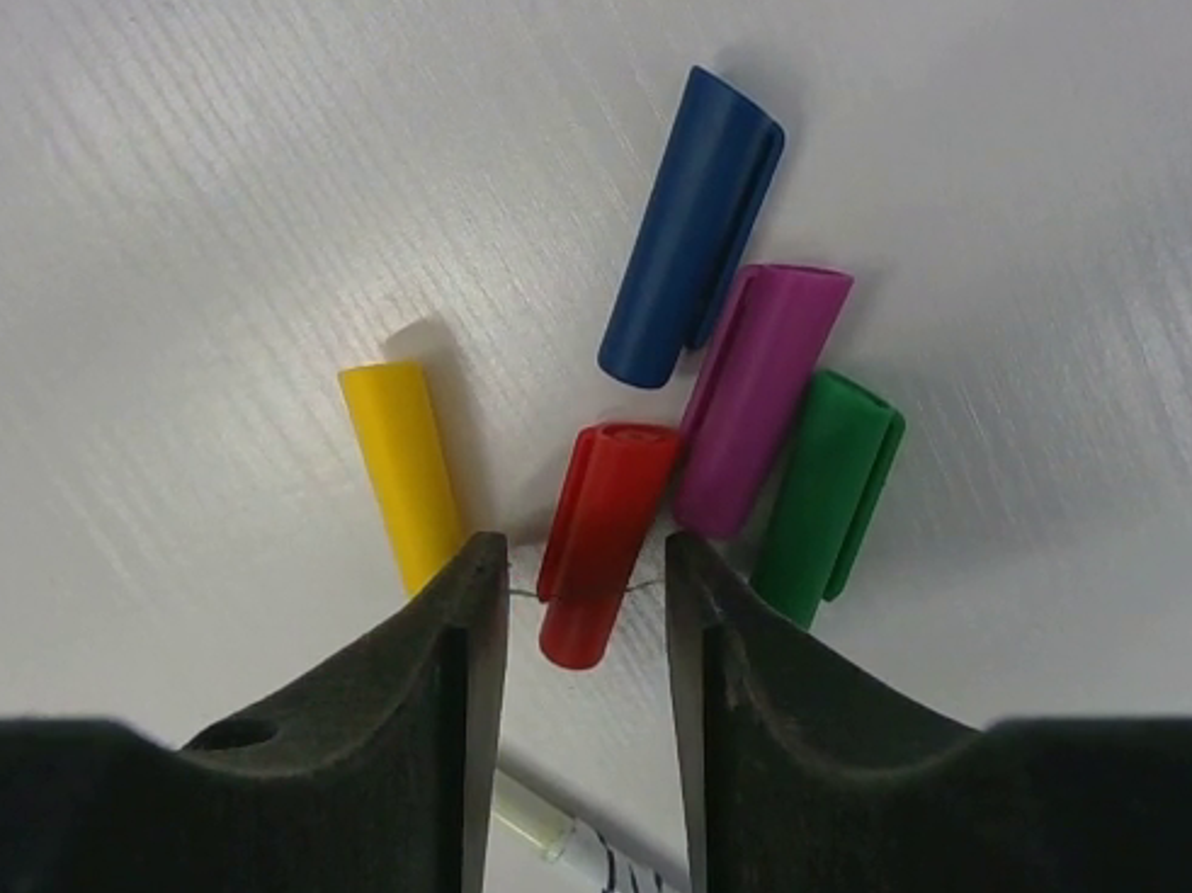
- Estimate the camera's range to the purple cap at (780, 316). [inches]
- approx. 5 inches
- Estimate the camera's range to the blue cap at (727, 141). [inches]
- approx. 5 inches
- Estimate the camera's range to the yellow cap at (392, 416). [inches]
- approx. 6 inches
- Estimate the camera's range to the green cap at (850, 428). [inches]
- approx. 5 inches
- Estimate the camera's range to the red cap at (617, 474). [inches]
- approx. 6 inches
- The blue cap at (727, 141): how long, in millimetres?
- approx. 40 millimetres
